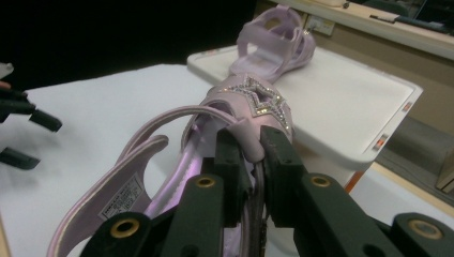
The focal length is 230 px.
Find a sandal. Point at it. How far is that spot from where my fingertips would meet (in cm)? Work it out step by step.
Where the fingertips would meet: pixel (245, 142), depth ≈ 11.2 cm
Sandal: pixel (284, 43), depth ≈ 23.7 cm
Forward = object depth − fingertip depth = 23.7 − 11.2 = 12.5 cm
Right of the fingertips ≈ 5.0 cm
Down from the fingertips ≈ -9.3 cm
Straight-line distance = √(forward² + right² + down²) = √(12.5² + 5.0² + (-9.3)²) = 16.4 cm
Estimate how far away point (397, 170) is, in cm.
147.6
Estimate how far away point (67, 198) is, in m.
0.314
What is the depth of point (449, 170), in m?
1.375
